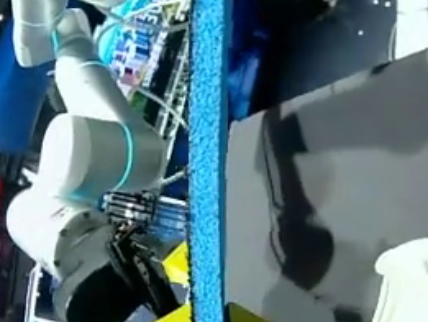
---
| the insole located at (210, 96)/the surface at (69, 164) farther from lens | The surface at (69, 164). |
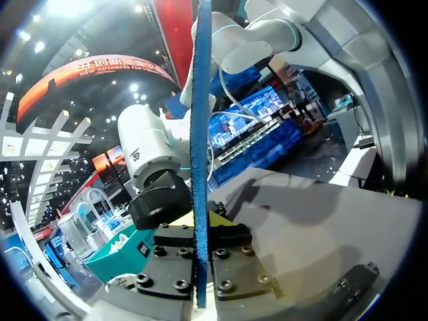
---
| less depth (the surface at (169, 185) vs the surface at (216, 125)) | The surface at (169, 185). |
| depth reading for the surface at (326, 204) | 220 mm. |
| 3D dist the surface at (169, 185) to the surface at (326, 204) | 321 mm. |
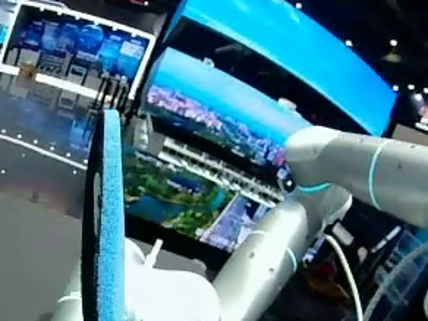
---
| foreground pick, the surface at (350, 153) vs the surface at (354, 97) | The surface at (350, 153). |
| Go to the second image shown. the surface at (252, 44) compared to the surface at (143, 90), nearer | The surface at (252, 44). |
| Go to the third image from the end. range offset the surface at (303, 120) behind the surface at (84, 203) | 262 mm. |
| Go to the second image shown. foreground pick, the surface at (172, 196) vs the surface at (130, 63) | The surface at (172, 196). |
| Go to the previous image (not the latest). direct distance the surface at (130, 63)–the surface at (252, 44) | 4584 mm. |
